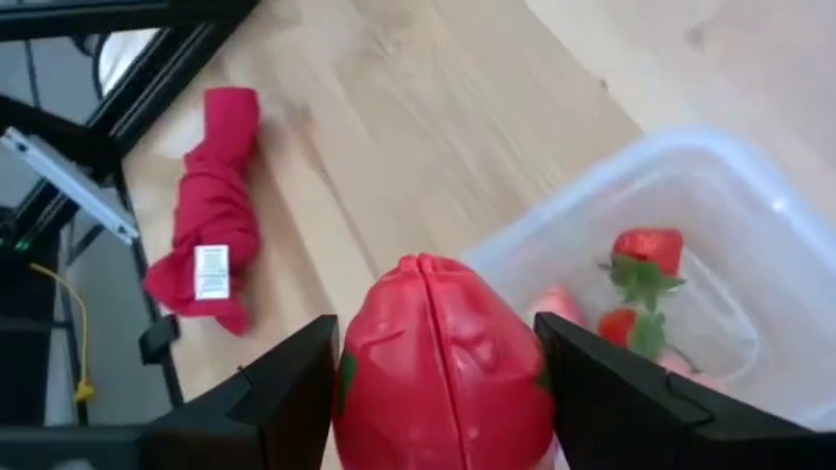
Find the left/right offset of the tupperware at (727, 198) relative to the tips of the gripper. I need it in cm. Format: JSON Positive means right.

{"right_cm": 12.1}

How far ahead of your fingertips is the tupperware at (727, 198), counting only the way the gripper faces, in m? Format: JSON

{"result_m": 0.077}

